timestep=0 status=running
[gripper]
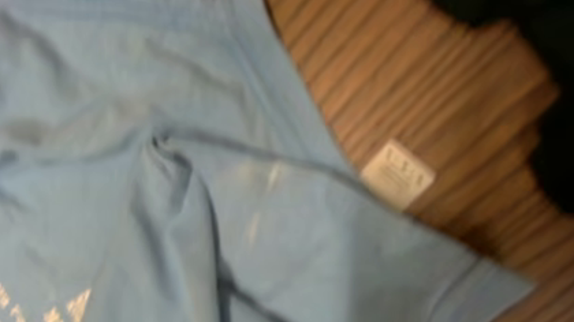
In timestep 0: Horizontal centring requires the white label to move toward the left.
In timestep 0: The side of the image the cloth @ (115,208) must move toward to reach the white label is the right.
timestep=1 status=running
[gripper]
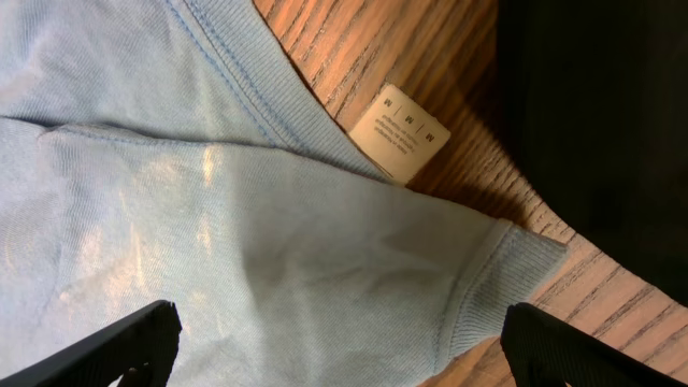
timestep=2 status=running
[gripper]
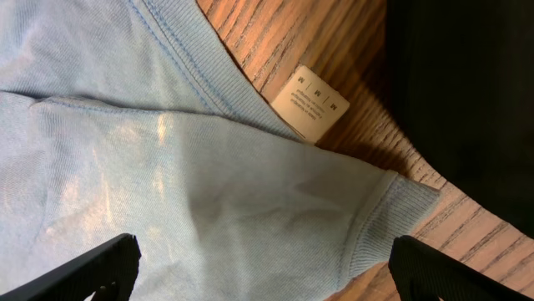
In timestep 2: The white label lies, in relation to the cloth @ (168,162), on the right side of it in the image.
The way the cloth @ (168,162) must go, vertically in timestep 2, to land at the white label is up.
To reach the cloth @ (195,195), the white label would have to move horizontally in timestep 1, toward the left.
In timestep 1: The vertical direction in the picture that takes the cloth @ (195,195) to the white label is up.
